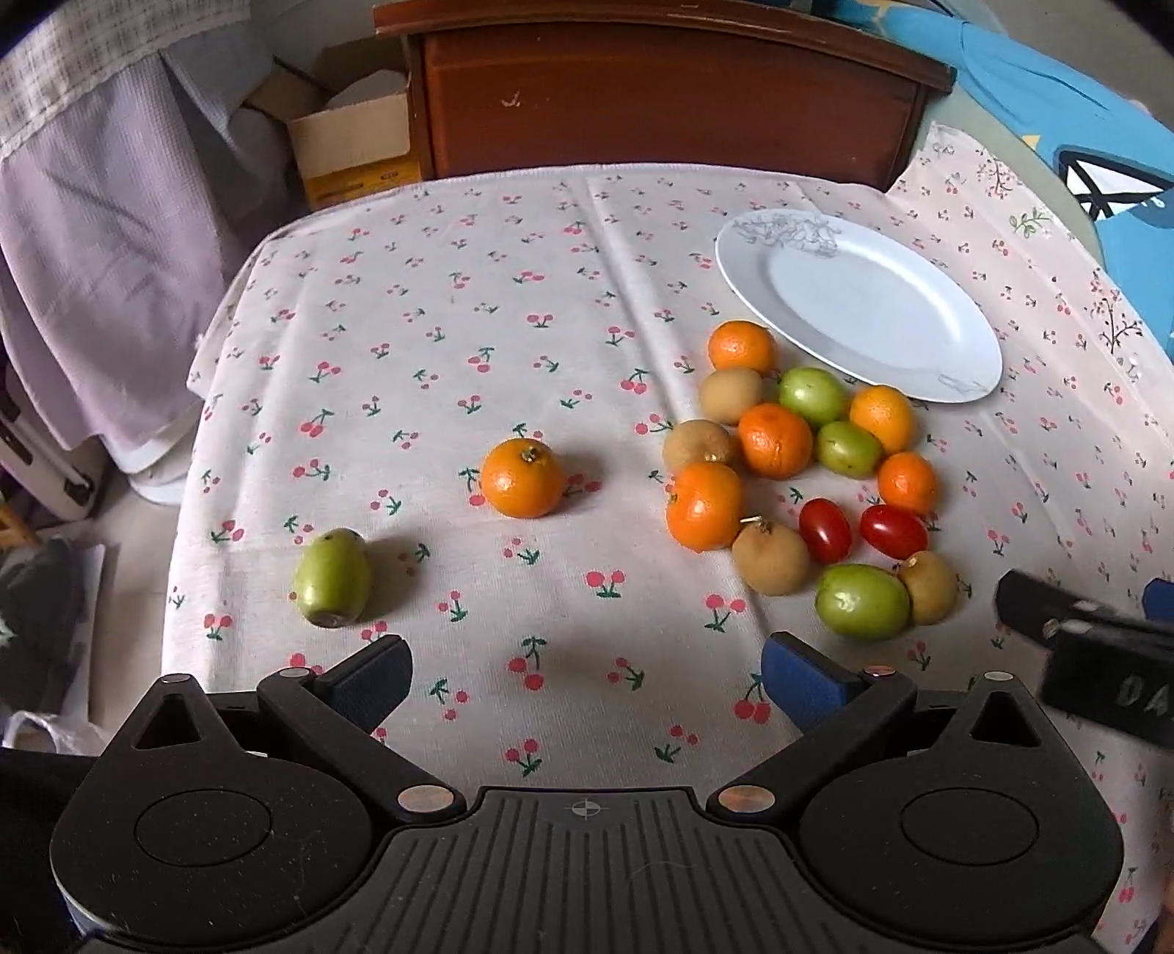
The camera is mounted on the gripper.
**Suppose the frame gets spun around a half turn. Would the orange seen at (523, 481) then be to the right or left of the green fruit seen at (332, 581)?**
left

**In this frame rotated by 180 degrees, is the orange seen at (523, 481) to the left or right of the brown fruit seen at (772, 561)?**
right

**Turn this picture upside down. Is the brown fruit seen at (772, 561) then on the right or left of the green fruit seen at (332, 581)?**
left

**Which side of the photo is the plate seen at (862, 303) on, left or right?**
right

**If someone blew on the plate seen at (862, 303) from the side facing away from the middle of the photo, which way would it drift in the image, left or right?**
left

